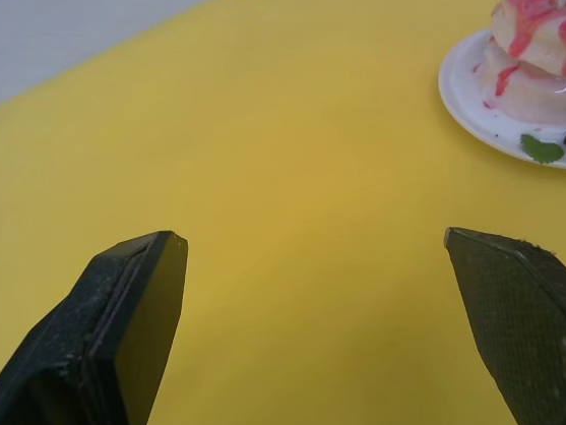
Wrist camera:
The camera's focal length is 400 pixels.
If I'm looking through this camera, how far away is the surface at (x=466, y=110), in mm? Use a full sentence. Along the camera's viewing axis, the surface at (x=466, y=110) is 211 millimeters out.
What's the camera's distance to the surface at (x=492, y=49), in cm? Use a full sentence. Seen from the camera, the surface at (x=492, y=49) lies at a depth of 20.8 centimeters.
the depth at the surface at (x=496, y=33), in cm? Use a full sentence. Along the camera's viewing axis, the surface at (x=496, y=33) is 19.9 centimeters out.
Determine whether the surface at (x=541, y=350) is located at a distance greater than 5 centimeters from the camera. yes
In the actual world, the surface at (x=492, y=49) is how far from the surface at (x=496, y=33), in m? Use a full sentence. The distance from the surface at (x=492, y=49) to the surface at (x=496, y=33) is 0.011 meters.
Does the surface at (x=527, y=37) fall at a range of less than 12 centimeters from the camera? no
